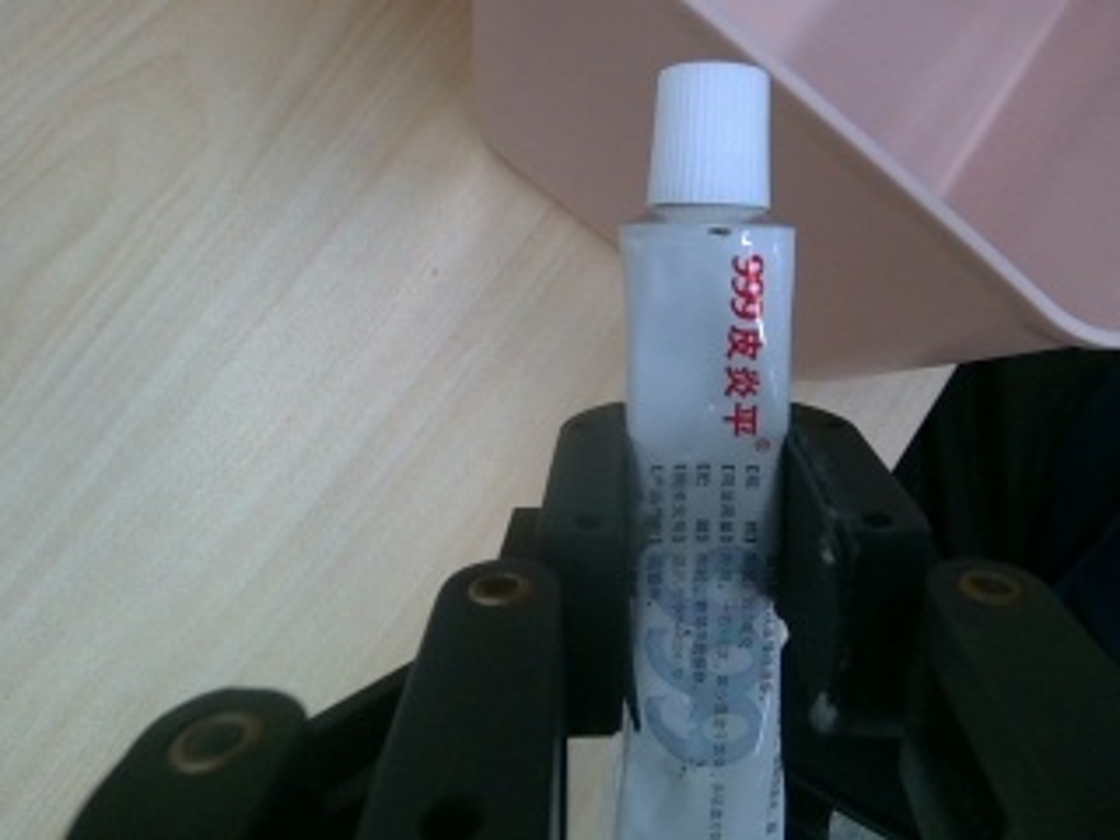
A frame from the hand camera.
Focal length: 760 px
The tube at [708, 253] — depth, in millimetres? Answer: 88 millimetres, roughly.
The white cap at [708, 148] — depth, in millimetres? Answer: 88 millimetres, roughly.
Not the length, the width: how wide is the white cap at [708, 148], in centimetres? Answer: My estimate is 1.4 centimetres.
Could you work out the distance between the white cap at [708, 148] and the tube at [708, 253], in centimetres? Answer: Straight line: 1.2 centimetres.
